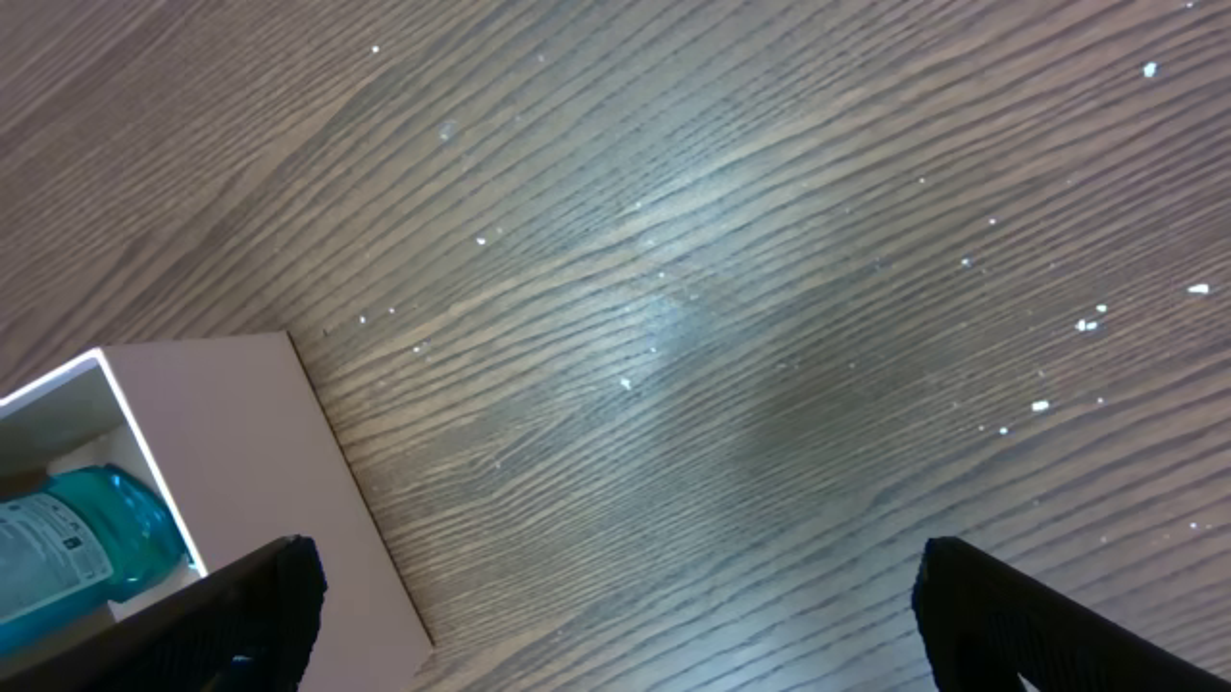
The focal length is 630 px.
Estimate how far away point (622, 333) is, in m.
0.297
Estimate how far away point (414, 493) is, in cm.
32.4
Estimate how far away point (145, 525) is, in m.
0.332
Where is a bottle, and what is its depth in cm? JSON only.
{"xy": [91, 544], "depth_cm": 31.0}
